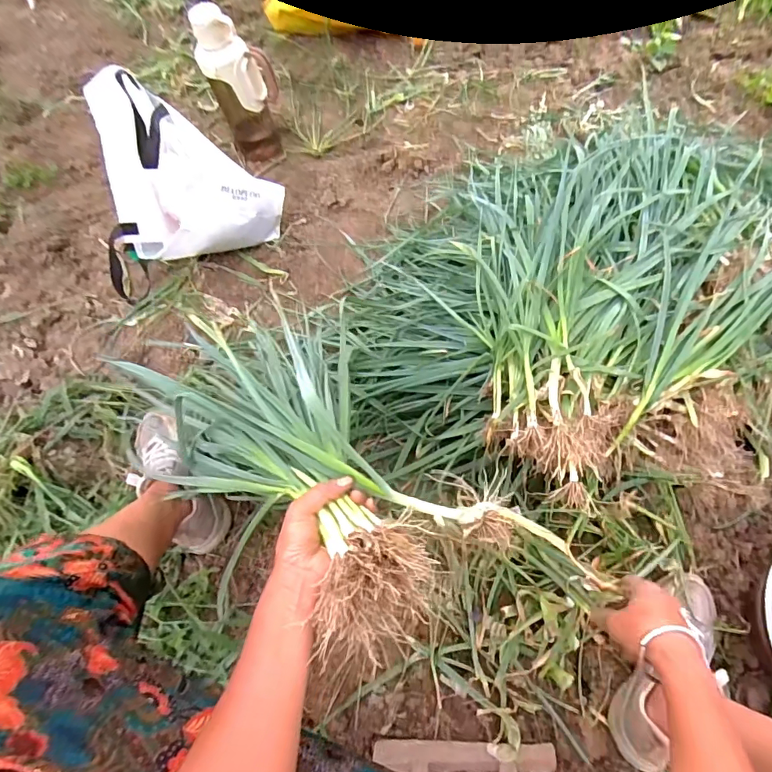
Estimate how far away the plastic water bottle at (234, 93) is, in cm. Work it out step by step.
Edge pixels: (202, 0), (278, 157)
Real span ≈ 38.5 cm
Apparent span = √((278 - 202)² + (157 - 0)²) = 174 px
Focal length ≈ 460 px
Distance = focal length × real span / apparent span = 460 × 38.5 / 174 = 101.8 cm
